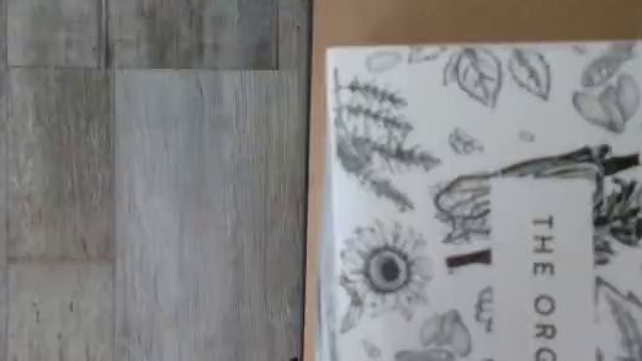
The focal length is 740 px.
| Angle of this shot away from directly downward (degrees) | 6° |
